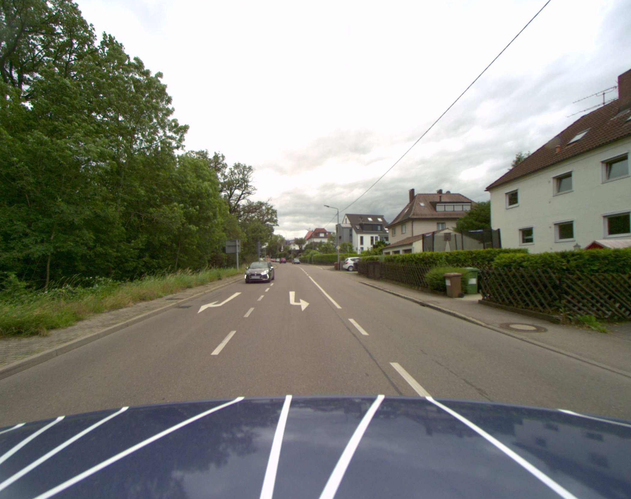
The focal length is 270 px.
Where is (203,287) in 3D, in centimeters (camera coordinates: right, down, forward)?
(-684, 227, 1577)

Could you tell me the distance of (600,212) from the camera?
623 inches

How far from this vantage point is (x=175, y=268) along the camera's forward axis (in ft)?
71.5

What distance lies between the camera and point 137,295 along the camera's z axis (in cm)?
959

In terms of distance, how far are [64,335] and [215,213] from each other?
1730cm

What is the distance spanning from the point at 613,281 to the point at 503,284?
2228 mm

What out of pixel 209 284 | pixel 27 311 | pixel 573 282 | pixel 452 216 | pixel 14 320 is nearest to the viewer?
pixel 14 320

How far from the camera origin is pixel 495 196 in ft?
76.2

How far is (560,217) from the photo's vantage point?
17956 mm

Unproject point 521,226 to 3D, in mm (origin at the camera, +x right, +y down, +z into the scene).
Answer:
(14173, -1584, 20721)

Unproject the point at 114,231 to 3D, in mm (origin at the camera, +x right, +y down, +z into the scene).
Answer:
(-11270, -1022, 14230)

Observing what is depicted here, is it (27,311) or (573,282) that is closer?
(27,311)

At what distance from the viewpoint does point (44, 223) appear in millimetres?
11217

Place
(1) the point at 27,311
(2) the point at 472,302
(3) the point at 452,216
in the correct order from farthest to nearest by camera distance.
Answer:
(3) the point at 452,216
(2) the point at 472,302
(1) the point at 27,311

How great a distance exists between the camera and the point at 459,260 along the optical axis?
12459 millimetres

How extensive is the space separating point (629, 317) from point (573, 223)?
534 inches

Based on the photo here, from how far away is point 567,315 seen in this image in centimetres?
662

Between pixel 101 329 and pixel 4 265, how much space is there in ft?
24.9

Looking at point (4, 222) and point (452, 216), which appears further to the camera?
point (452, 216)

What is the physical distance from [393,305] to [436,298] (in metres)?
2.21

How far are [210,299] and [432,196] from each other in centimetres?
3888

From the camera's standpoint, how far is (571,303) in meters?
6.61

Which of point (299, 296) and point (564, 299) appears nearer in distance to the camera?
point (564, 299)
